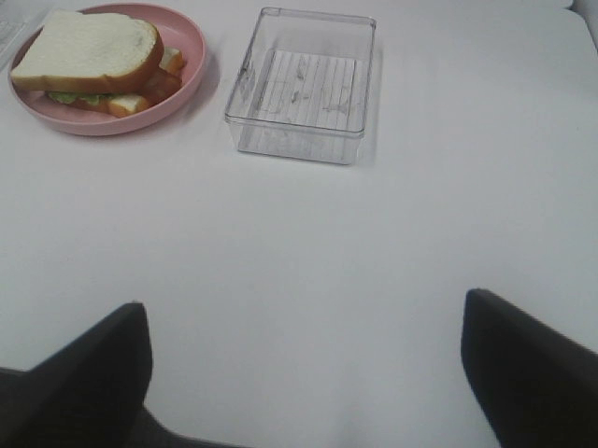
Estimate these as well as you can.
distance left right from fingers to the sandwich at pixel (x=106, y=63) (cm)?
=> 18.0 cm left
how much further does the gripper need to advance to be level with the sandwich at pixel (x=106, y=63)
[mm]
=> approximately 385 mm
